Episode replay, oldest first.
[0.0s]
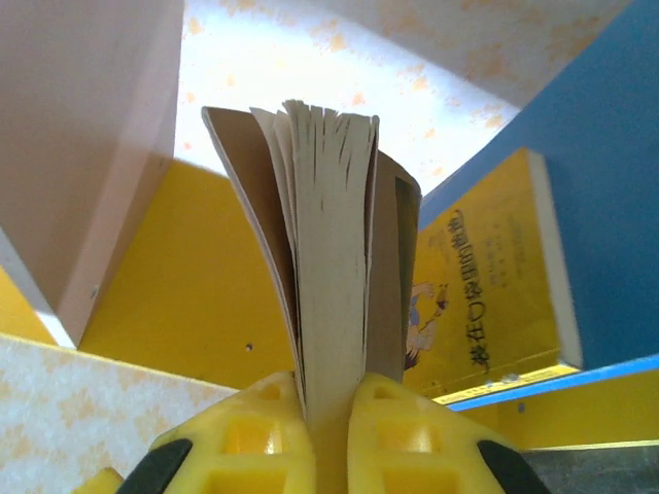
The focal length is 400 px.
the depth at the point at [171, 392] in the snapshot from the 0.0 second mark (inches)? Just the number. 27.8
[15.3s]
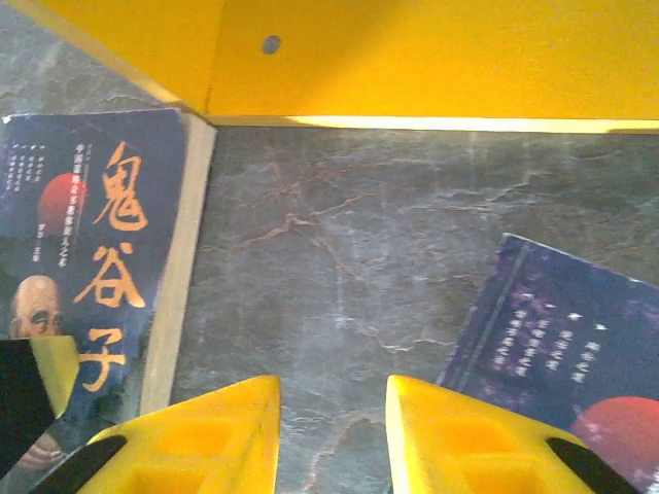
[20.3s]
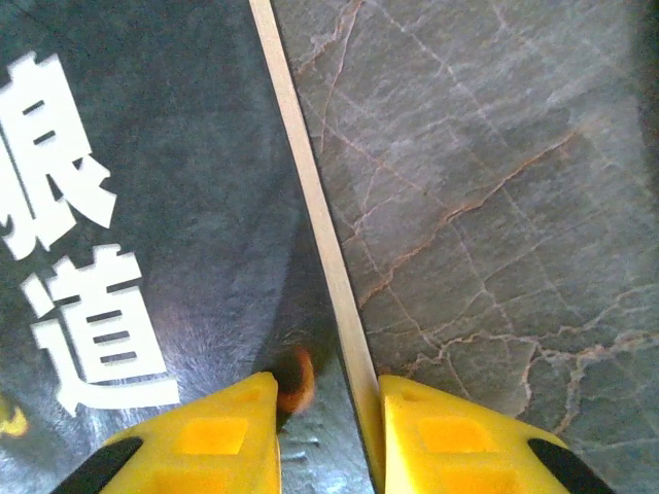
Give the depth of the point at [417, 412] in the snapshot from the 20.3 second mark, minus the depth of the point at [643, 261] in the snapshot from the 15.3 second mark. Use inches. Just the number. -2.9
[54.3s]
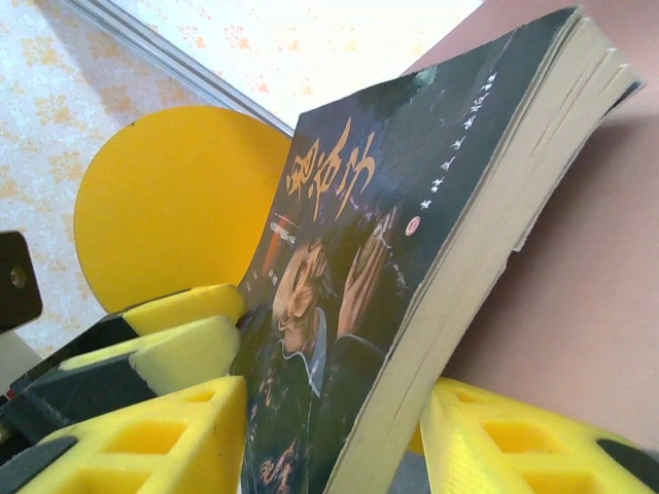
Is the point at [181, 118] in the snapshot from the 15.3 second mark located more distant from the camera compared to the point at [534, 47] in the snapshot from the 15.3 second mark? Yep.
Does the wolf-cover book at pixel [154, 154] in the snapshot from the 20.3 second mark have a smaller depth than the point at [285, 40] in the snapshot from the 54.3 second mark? Yep.
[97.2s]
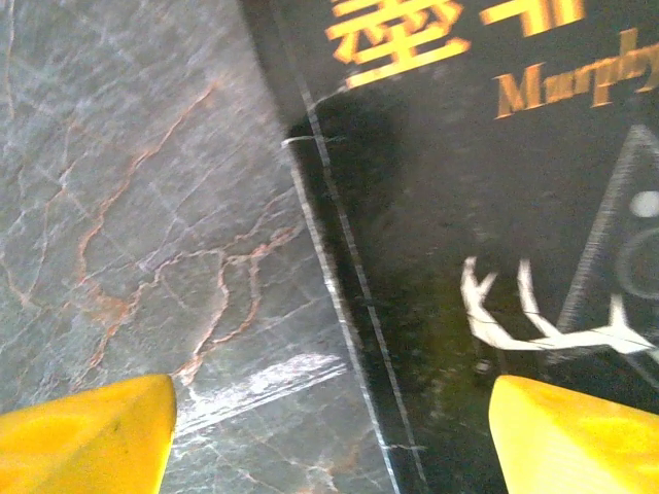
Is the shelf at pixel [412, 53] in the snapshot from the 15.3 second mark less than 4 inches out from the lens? Nope.
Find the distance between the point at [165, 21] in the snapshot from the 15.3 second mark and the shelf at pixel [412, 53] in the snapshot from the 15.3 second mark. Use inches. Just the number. 4.2
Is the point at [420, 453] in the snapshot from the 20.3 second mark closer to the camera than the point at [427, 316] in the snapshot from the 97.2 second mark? Yep.
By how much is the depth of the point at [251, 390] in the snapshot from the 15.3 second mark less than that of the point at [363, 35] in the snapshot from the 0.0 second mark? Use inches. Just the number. 16.5
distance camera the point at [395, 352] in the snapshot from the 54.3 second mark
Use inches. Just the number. 3.2
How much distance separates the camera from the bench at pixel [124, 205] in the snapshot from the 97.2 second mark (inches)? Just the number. 4.1
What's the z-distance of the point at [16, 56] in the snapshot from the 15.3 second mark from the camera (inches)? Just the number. 10.6
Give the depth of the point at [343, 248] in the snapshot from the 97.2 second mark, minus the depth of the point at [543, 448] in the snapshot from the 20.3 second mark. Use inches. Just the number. 1.2
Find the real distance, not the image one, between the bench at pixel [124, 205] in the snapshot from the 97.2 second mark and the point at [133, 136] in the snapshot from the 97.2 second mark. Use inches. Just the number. 0.7
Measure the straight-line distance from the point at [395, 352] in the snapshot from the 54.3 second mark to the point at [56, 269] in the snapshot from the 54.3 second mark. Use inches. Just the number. 27.5
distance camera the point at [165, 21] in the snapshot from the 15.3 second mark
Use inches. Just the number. 6.8
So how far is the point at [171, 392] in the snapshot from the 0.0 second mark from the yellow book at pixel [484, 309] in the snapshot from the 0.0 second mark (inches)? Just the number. 25.0
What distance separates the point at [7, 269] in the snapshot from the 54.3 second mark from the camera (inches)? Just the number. 6.8
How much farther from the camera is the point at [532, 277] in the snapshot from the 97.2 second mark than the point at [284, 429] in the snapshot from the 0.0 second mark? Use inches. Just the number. 1.0
